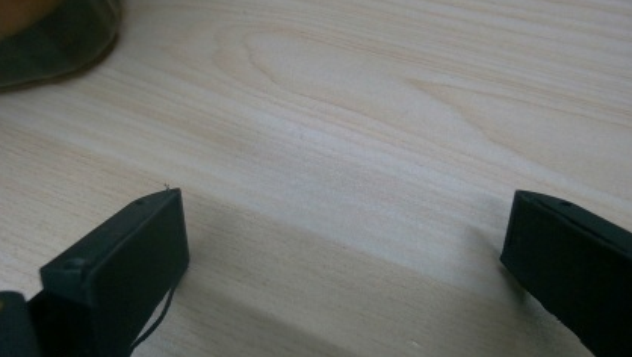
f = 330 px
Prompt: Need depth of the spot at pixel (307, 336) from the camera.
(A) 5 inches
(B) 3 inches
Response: (B)

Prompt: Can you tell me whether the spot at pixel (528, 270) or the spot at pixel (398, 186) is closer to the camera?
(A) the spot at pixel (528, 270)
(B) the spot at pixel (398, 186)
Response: (A)

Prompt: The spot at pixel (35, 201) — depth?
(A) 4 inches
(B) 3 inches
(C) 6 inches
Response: (A)

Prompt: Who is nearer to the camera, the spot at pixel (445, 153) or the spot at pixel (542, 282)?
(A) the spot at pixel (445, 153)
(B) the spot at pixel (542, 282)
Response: (B)

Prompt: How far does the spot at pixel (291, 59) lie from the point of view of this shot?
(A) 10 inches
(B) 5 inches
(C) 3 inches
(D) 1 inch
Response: (B)

